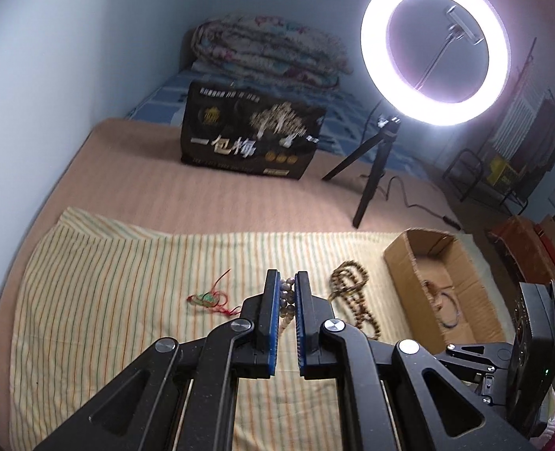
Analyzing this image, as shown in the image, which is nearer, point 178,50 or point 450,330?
point 450,330

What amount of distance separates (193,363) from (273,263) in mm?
246

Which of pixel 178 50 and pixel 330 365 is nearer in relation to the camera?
pixel 330 365

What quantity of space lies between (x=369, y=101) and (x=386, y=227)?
1.456 meters

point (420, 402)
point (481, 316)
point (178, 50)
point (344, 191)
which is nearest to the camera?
point (420, 402)

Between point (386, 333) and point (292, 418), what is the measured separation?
16.7 cm

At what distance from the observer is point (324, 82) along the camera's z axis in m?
0.972

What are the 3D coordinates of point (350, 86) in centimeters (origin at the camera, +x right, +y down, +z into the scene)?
(49.8, -95.0, 142.1)

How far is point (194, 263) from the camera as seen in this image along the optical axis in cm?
27.7

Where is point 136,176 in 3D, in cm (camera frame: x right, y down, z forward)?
(-23.0, -7.7, 34.1)

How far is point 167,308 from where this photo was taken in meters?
0.229

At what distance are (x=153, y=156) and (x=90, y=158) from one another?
0.125 m

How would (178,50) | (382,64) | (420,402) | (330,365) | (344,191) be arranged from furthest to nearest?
(178,50), (344,191), (382,64), (330,365), (420,402)

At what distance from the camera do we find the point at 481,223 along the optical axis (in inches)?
55.72

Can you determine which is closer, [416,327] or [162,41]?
[416,327]

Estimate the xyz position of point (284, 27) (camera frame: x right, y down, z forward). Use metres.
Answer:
(0.019, -0.815, 0.760)

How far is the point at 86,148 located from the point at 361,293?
536mm

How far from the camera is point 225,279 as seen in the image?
0.277m

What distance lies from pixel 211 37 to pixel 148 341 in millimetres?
1037

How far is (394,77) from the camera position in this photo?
0.918 feet

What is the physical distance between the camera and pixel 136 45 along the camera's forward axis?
0.407 metres

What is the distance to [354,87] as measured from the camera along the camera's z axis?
1.423 m

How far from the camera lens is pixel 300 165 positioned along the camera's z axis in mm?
431
